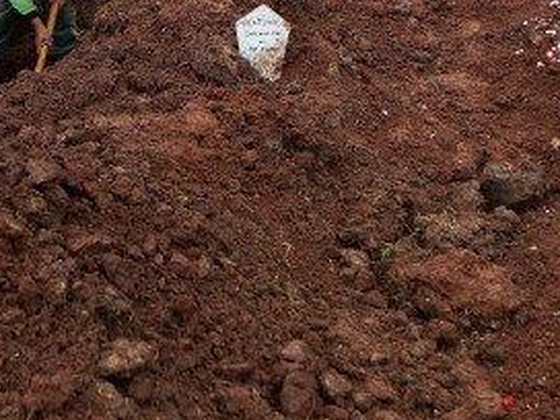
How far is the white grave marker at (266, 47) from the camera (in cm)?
495.3
